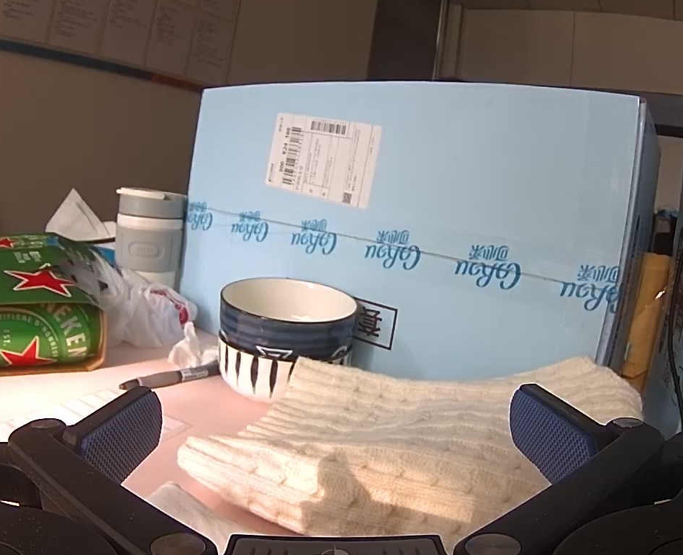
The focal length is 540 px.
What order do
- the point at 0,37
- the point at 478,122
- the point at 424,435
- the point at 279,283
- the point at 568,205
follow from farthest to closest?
the point at 0,37 → the point at 279,283 → the point at 478,122 → the point at 568,205 → the point at 424,435

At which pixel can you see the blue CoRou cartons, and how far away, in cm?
[407,224], 42.9 cm

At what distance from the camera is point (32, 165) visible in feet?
5.40

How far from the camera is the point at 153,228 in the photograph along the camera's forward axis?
57.1cm

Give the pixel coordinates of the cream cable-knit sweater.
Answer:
(407,440)

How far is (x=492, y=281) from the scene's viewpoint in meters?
0.39

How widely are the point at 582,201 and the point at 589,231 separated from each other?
2.1cm

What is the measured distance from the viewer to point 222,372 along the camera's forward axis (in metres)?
0.42

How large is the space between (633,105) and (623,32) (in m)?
4.01

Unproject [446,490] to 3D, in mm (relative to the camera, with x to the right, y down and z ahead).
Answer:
(48, 98, 231)

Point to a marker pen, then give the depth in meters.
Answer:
(170, 378), 0.410 meters

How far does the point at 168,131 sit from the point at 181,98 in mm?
155

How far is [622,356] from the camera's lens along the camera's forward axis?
0.45 meters

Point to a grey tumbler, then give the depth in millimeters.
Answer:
[148,232], 570 millimeters

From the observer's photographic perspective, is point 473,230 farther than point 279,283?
No

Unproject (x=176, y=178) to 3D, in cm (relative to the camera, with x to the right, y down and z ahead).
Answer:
(-71.4, -42.7, 222.7)

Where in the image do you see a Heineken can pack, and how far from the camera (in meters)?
(4, 304), 0.350 meters

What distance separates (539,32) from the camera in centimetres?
371.3

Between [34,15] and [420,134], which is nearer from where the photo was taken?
[420,134]

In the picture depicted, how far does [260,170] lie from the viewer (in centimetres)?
52.8

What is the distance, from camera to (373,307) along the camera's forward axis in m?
0.45

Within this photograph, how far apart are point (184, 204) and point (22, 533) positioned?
572 millimetres
